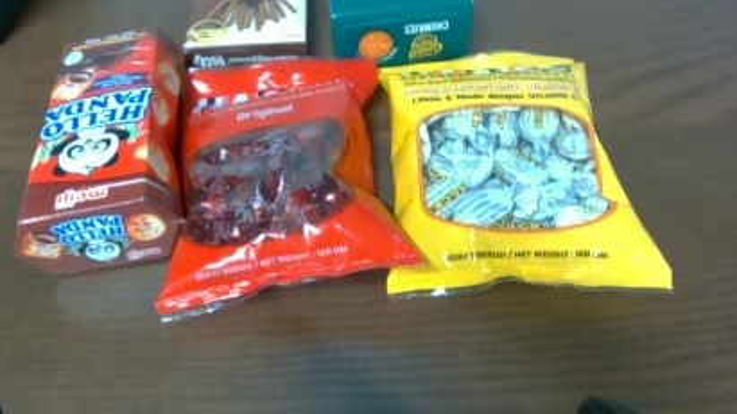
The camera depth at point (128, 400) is 221 mm.
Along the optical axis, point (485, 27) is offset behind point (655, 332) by 144 mm.
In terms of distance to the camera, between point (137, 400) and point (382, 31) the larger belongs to point (382, 31).
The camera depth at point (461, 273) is 248 mm.
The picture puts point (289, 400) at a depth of 223 mm.
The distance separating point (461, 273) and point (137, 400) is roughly 143 mm.
